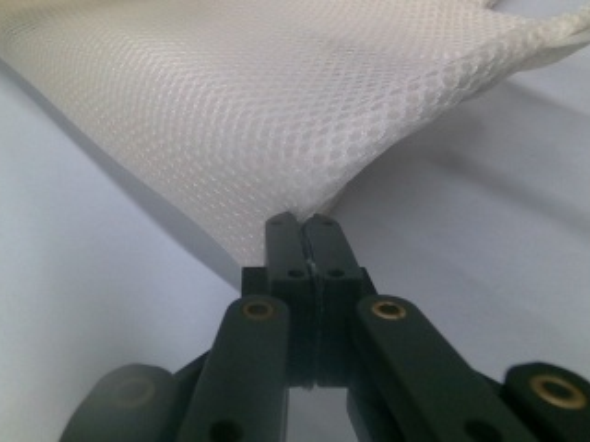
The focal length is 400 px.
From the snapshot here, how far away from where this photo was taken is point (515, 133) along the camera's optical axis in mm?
181

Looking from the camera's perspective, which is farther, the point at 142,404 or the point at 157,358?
the point at 157,358

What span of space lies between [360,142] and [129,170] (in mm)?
107

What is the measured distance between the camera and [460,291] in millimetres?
146

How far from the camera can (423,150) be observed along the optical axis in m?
0.180

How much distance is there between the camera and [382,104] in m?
0.116

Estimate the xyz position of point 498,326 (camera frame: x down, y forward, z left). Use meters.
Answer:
(0.036, 0.140, -0.068)

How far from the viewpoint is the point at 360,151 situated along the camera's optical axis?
0.107 m

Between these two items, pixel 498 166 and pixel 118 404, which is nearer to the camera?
pixel 118 404

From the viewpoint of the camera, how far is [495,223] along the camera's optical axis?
0.160 metres

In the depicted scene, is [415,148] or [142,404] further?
[415,148]

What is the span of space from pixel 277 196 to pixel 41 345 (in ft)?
0.347

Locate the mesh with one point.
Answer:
(260, 120)

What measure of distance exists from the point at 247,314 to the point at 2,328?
0.129 meters

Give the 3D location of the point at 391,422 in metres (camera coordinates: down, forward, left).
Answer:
(0.032, 0.064, -0.015)

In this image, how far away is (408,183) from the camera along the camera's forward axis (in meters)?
0.172

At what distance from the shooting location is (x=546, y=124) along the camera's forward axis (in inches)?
7.15

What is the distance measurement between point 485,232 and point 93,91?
0.174 meters
